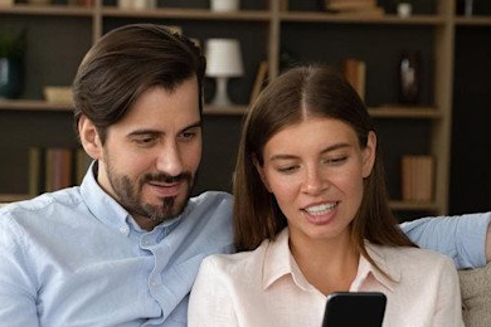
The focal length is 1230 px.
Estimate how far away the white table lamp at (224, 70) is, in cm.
516.8
